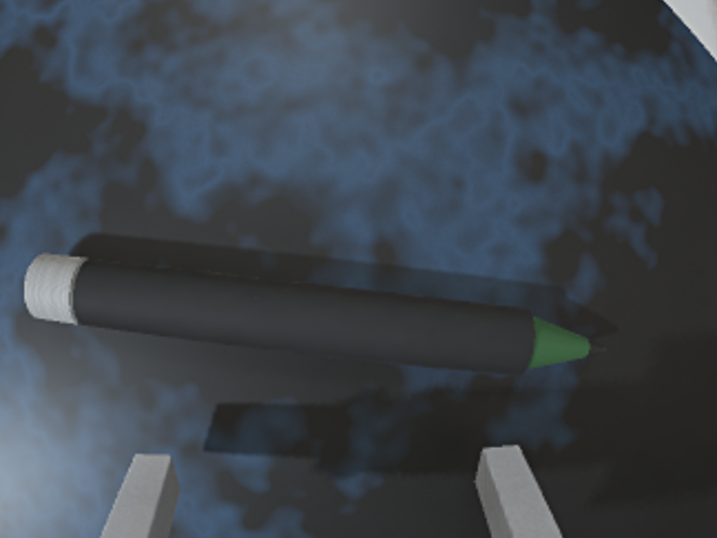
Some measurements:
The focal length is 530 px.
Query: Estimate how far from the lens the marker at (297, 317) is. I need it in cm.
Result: 10.6
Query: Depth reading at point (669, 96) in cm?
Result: 13.2
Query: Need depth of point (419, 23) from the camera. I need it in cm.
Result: 12.7
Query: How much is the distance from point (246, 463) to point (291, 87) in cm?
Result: 9.1
